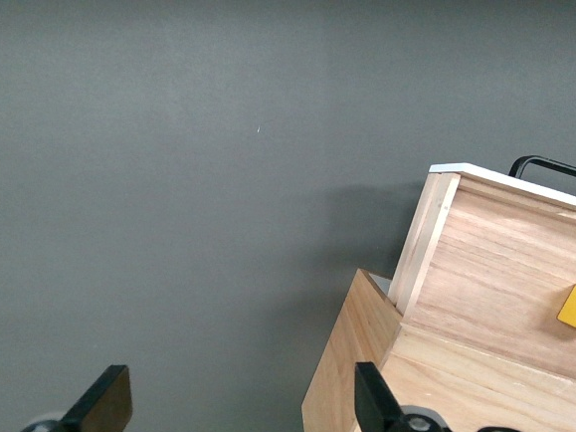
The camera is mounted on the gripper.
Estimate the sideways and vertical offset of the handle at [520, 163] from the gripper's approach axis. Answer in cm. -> Right by 28.3 cm and up by 12.6 cm
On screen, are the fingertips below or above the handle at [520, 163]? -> Below
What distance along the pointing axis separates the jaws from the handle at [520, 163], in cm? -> 26.2 cm
